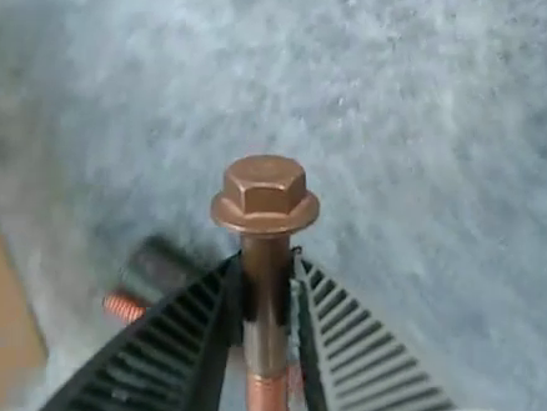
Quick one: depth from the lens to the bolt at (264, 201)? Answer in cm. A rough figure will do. The bolt at (264, 201) sits about 11 cm away.
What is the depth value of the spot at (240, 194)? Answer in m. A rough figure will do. 0.11 m or so.
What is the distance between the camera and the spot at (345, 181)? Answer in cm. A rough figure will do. Looks like 17 cm.
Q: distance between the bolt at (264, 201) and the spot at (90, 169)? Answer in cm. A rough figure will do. I get 9 cm.
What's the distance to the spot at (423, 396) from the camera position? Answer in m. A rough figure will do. Its depth is about 0.09 m.
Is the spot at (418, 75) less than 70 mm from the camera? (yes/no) No
